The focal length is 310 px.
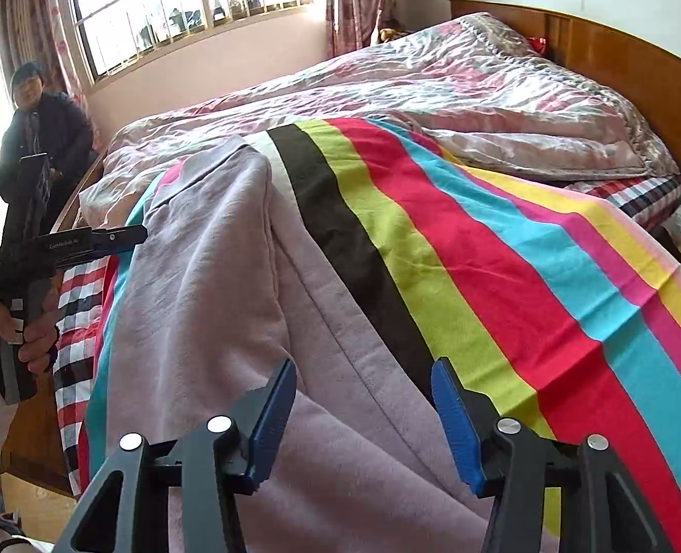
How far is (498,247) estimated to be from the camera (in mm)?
227

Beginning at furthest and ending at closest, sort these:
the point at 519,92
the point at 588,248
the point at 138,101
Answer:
the point at 138,101, the point at 519,92, the point at 588,248

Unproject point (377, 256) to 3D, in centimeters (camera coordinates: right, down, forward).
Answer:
(2.6, -1.5, 22.7)

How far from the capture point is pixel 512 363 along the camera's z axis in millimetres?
165

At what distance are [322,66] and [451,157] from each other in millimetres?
1096

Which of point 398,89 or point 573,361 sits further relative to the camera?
point 398,89

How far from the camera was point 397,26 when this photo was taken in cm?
162.3

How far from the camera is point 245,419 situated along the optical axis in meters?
0.079

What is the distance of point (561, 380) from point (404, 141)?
33.1cm

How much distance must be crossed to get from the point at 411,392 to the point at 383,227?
0.435 ft

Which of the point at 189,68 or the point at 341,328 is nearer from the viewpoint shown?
the point at 341,328

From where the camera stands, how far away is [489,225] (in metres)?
0.255

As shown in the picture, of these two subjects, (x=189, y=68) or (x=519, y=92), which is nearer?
(x=519, y=92)

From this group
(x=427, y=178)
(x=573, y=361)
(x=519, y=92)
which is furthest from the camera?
(x=519, y=92)

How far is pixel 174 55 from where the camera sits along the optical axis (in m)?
1.378

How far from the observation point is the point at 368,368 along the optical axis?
0.180m

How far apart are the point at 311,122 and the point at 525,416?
440mm

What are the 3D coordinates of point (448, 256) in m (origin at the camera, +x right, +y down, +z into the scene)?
(0.080, -0.015, 0.226)

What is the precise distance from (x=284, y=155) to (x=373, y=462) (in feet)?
1.029

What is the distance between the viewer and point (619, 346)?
0.490 ft

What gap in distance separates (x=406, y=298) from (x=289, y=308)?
0.078m

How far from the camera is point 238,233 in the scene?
22.4cm

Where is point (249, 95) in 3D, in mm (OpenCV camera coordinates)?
(-397, -765, 1133)
